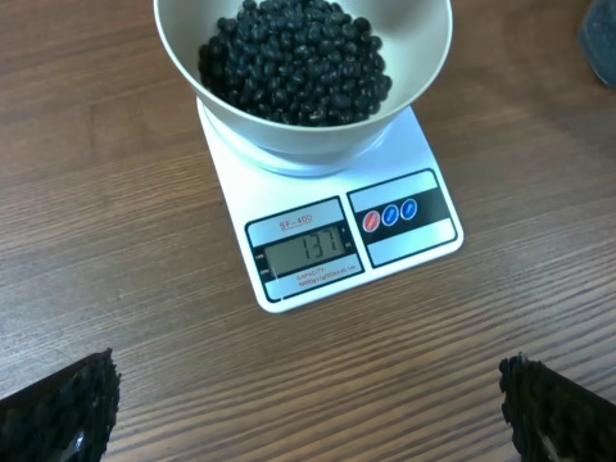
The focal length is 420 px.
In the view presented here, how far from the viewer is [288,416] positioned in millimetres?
266

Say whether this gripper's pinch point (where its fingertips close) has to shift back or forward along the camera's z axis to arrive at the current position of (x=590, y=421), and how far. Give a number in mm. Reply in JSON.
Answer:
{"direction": "back", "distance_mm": 27}

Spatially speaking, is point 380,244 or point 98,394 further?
point 380,244

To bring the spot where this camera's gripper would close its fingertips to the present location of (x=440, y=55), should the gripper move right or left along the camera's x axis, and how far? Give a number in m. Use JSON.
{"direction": "right", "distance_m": 0.073}

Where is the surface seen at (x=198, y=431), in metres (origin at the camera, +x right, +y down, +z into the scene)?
(-0.068, 0.125, 0.259)

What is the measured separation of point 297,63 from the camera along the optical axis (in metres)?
0.269

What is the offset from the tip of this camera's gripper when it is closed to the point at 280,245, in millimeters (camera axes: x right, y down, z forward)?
(-20, -24, 182)

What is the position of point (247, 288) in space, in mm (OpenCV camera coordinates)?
(-42, 39, 287)

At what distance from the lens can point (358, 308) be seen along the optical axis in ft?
0.947

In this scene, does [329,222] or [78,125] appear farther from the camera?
[78,125]

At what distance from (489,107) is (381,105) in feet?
0.394

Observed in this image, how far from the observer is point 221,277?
288 millimetres

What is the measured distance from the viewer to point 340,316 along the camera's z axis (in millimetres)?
286

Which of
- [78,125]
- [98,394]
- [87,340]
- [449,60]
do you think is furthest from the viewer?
[449,60]

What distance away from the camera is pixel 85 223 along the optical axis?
0.956 feet

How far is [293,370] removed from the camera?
0.899ft

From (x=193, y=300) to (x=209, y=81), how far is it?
145 millimetres

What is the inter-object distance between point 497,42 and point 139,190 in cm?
32.9

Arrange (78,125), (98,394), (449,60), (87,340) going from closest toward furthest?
(98,394), (87,340), (78,125), (449,60)

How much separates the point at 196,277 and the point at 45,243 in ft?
0.344

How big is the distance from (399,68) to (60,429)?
27.8 centimetres

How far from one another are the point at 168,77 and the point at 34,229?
148 millimetres

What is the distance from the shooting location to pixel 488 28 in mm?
370

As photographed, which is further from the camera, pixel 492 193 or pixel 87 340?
pixel 492 193

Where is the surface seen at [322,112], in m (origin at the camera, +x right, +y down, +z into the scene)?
(0.010, -0.076, 0.266)

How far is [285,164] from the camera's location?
0.276m

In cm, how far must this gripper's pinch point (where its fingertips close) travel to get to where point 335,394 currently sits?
19.2
